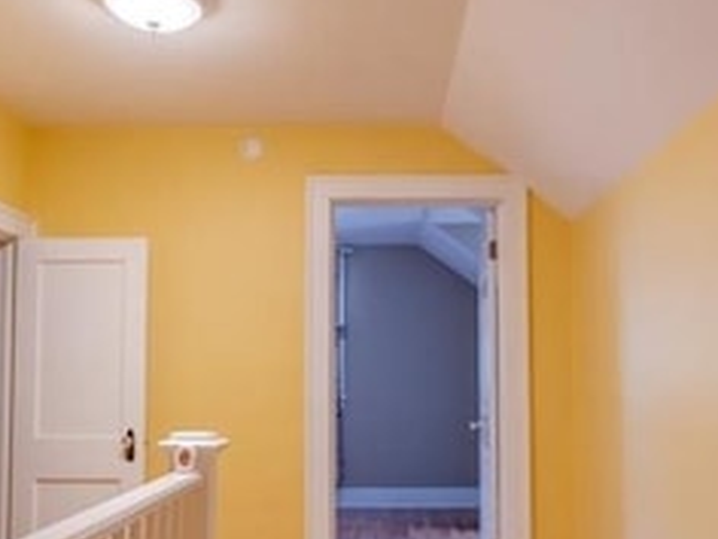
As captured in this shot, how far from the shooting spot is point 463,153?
4.03 metres

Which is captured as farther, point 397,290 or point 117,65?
point 397,290

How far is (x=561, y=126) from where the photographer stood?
3.13 m

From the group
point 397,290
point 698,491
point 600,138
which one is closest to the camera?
point 698,491

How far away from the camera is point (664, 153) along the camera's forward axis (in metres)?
2.73

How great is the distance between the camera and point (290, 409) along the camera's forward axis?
12.9 feet

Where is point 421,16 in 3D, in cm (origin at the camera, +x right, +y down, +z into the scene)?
(21, -81, 284)

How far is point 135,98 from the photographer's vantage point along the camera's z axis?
146 inches

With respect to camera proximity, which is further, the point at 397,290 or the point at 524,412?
the point at 397,290

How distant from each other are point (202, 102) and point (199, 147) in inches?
14.2

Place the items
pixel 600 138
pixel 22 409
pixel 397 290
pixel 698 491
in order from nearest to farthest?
pixel 698 491 < pixel 600 138 < pixel 22 409 < pixel 397 290

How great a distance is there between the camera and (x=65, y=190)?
13.4 ft

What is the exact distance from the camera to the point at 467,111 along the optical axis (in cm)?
360

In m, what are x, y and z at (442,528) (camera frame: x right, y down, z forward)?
(0.67, 2.08, 6.61)

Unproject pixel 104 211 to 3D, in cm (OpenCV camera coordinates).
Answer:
(-119, -26, 406)

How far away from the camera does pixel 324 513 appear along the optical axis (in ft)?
12.6

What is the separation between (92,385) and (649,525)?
2434 mm

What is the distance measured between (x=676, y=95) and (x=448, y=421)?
564 cm

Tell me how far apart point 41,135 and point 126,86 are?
0.78 metres

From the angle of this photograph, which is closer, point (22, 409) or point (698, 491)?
point (698, 491)

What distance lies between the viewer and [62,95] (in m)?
3.68

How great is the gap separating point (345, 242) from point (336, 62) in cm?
451

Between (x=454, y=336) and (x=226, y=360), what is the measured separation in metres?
4.11
